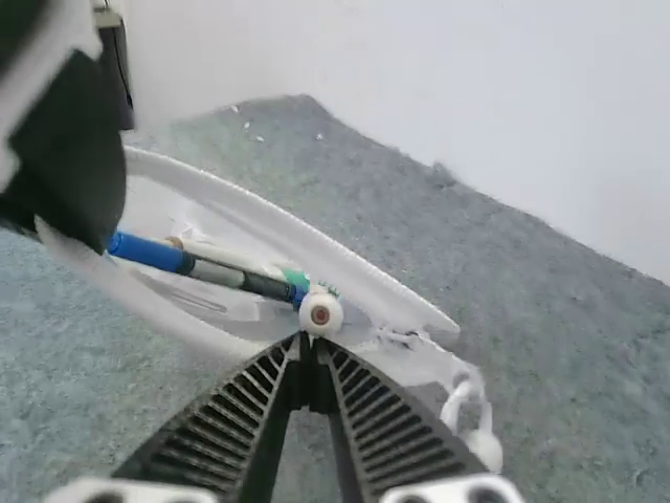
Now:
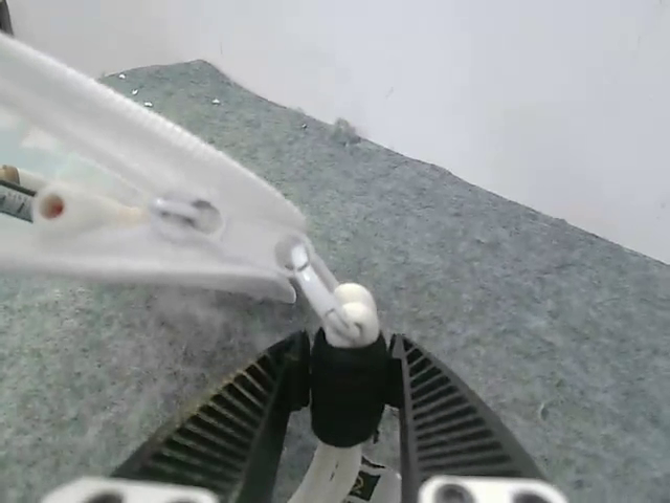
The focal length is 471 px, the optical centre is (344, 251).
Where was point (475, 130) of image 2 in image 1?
[575, 187]
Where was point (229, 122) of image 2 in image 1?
[334, 160]
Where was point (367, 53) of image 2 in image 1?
[471, 107]
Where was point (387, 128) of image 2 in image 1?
[484, 176]
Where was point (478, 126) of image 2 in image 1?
[579, 184]
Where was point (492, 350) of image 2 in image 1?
[589, 413]
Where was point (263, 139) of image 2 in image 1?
[365, 180]
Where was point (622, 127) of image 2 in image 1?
out of view
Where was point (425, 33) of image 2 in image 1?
[532, 94]
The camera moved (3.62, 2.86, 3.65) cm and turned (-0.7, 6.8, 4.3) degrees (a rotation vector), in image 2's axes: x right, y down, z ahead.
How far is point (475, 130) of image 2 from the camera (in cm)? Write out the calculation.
In image 1: (575, 187)
Lens distortion: small
With the camera's turn undone = (575, 187) rotated by (0.7, -6.8, -4.3) degrees = (504, 170)
Shift in y = 170 − 130 = 40 px
Pixels from centre = 170 − 251 = -81 px
Depth = (focal length × move down − pixels from centre × move ahead) / shift = (471 × 2.86 − (-81) × 3.65) / 40 = (1347.06 − (-295.65)) / 40 = 1642.71 / 40 = 41.1 cm
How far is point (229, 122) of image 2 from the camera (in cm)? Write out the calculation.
In image 1: (334, 160)
Lens distortion: small
With the camera's turn undone = (334, 160) rotated by (0.7, -6.8, -4.3) degrees = (270, 156)
Shift in x = 270 − 229 = 41 px
Pixels from centre = 270 − 344 = -74 px
Depth = (focal length × move right − pixels from centre × move ahead) / shift = (471 × 3.62 − (-74) × 3.65) / 41 = (1705.02 − (-270.1)) / 41 = 1975.12 / 41 = 48.2 cm
